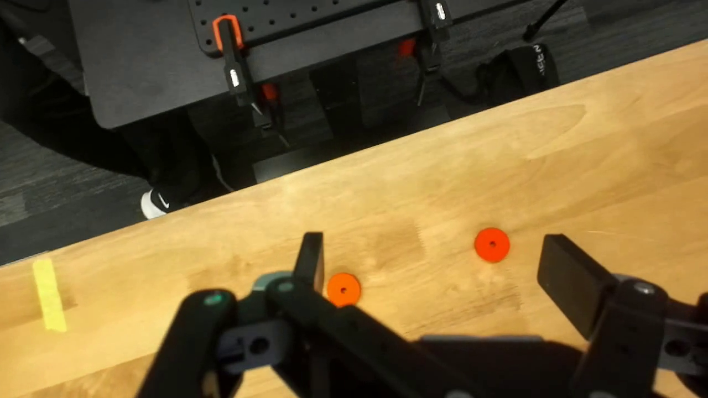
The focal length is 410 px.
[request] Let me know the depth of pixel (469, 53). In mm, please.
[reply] 1306mm
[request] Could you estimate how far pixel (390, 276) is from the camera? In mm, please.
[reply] 453mm
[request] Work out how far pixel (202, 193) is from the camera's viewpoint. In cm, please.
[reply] 112.6cm
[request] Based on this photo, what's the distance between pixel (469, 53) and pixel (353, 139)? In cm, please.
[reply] 48.3cm
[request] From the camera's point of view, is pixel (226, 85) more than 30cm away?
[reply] yep
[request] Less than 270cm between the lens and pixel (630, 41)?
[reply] yep
